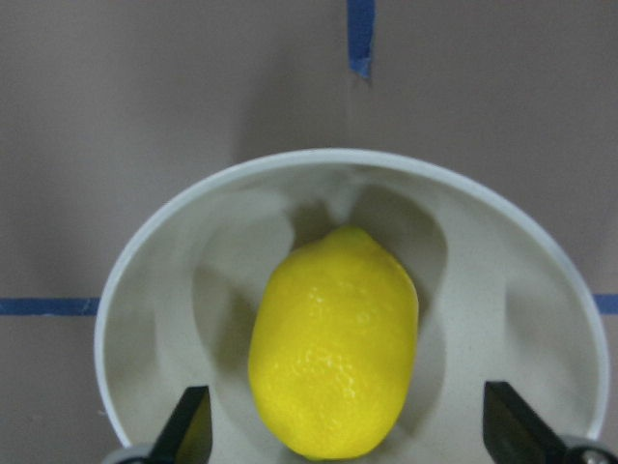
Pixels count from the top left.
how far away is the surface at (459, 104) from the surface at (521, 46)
It's about 2.8cm.
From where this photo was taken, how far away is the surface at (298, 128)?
About 17.7cm.
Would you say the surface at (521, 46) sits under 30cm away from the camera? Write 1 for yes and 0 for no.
1
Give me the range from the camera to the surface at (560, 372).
Somewhere near 13.8cm.
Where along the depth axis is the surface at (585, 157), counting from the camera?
Its depth is about 16.7cm.
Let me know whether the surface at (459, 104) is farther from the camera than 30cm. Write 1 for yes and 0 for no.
0
